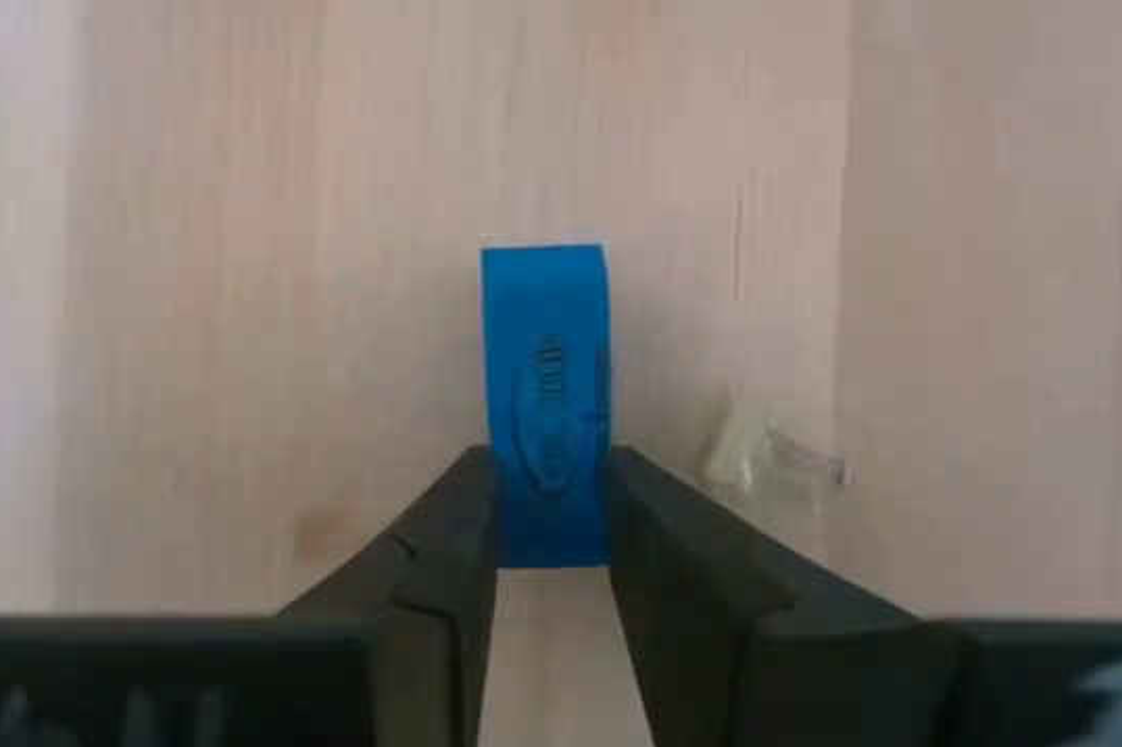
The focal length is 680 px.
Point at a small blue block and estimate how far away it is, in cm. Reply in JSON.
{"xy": [543, 282], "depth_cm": 10.4}
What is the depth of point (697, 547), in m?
0.073
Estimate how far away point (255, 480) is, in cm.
12.5
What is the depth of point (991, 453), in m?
0.115
